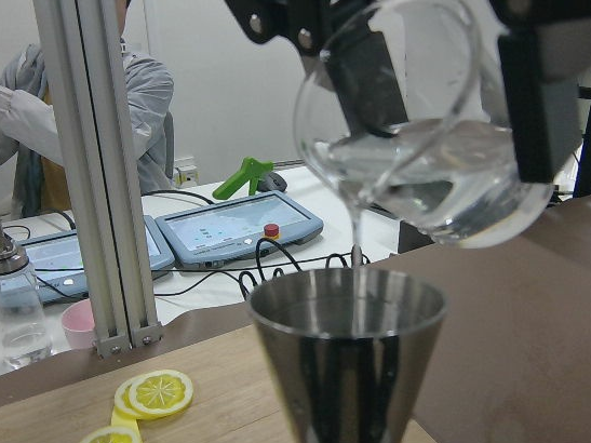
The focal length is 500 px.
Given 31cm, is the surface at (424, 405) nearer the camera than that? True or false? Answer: false
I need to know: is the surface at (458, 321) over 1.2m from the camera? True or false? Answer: false
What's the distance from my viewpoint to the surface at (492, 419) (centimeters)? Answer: ~46.5cm
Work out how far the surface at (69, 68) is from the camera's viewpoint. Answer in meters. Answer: ~0.429m
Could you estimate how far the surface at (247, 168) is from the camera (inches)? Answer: ~44.6in
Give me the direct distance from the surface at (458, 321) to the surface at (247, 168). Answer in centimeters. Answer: ~65.7cm
